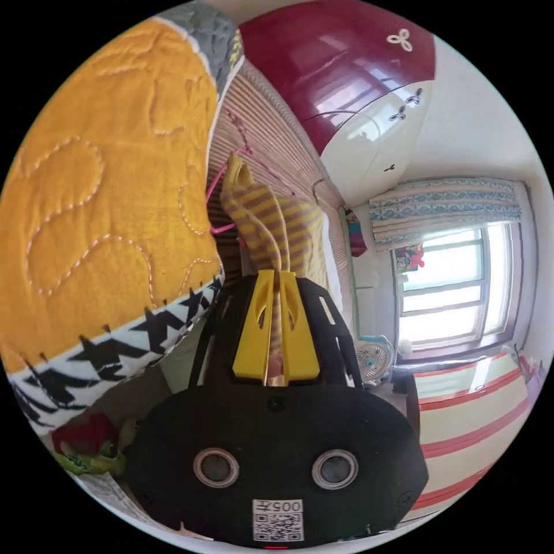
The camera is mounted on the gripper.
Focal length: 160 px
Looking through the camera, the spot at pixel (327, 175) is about 74cm away.
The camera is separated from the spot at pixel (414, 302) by 171cm.
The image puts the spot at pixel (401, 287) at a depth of 170cm.
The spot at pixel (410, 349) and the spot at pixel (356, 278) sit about 128cm from each other.
